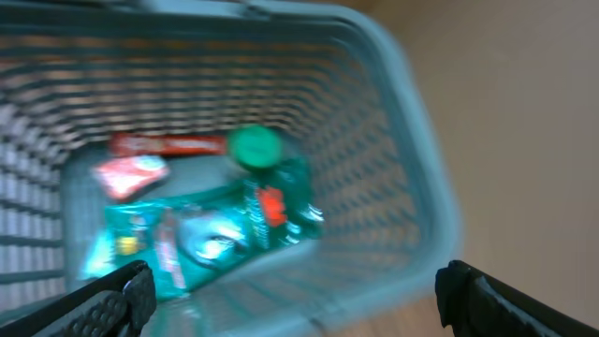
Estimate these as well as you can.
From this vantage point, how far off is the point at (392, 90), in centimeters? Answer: 33.7 centimeters
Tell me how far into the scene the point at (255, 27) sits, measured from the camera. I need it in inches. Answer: 12.0 inches
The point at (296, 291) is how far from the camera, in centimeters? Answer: 29.9 centimeters
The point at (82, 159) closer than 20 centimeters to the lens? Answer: no
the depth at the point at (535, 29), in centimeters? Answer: 44.1 centimeters
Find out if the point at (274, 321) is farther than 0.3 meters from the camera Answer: no
